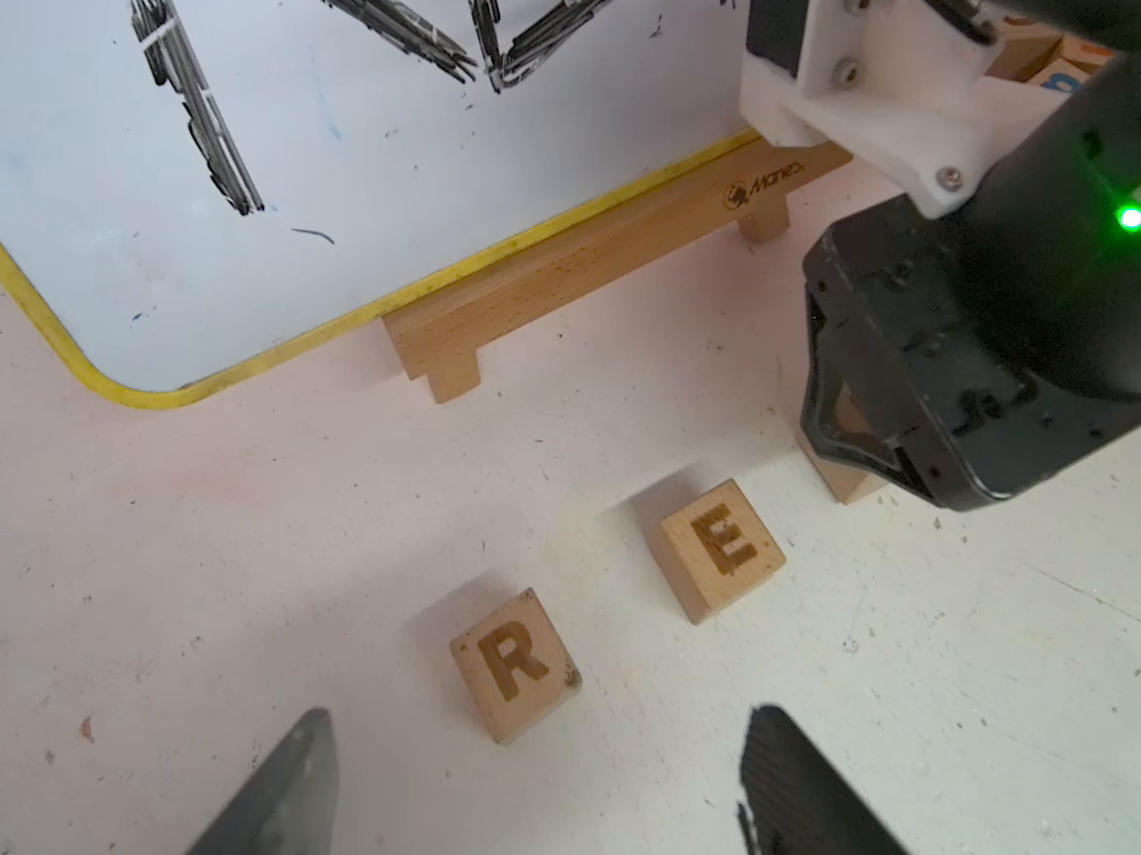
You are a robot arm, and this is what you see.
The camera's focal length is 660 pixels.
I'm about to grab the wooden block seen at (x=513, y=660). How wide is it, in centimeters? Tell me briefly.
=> Around 2.9 cm across.
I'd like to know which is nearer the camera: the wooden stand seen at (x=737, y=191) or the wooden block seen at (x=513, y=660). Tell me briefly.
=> The wooden block, by the look of it.
